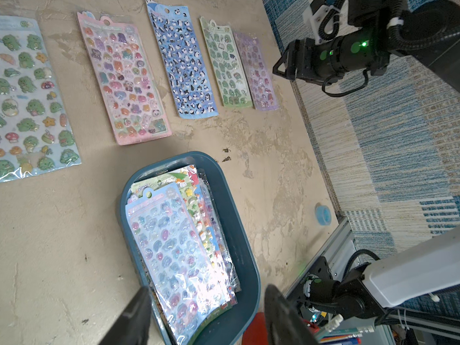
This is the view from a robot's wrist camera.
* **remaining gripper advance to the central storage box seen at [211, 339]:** 4.1 inches.
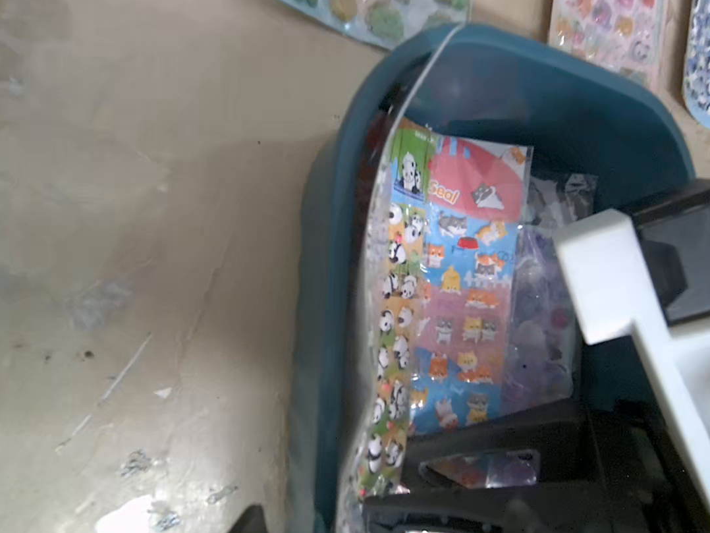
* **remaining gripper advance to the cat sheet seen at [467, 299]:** 4.3 inches.
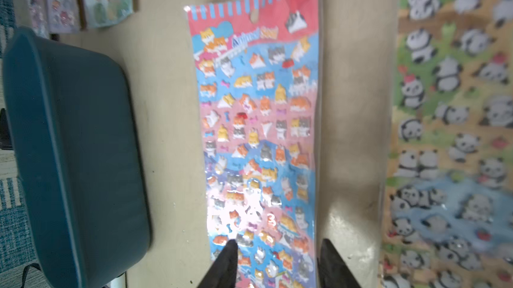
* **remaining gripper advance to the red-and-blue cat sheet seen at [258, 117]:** 2.5 inches.
